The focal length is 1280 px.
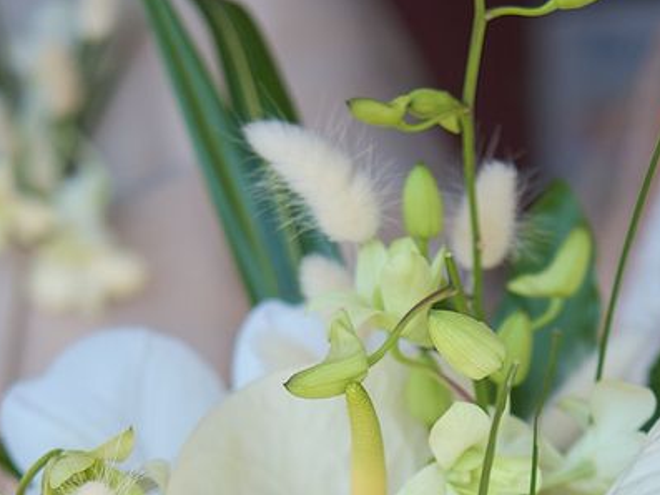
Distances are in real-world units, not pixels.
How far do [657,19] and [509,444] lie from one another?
2.09 meters

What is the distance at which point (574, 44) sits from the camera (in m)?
2.14

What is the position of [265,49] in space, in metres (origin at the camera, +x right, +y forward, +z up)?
(-0.02, 0.42, 0.07)

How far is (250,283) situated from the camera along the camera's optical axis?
439 millimetres

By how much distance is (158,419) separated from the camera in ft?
1.20

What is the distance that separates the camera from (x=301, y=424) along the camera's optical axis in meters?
0.31

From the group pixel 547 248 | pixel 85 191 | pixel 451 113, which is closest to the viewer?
pixel 451 113

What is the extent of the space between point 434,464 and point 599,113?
189cm

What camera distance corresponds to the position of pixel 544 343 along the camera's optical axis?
399 millimetres

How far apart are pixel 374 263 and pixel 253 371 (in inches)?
3.3

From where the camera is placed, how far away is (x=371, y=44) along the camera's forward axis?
95cm

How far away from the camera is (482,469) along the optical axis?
10.4 inches

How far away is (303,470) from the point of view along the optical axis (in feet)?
1.04

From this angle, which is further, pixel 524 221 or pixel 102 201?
pixel 102 201

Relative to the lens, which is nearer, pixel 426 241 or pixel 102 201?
pixel 426 241

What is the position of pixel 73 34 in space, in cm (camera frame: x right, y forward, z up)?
(-17, 88, 14)

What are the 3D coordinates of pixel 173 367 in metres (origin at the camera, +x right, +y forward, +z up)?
(-0.05, 0.37, -0.04)

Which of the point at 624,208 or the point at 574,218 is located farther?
the point at 624,208

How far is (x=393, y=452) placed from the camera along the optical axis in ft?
1.05

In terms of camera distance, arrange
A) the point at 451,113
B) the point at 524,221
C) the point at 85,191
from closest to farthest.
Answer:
the point at 451,113
the point at 524,221
the point at 85,191

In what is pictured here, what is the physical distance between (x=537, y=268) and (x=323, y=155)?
146mm

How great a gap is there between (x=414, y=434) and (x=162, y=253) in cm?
57

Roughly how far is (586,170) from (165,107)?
1.01 meters
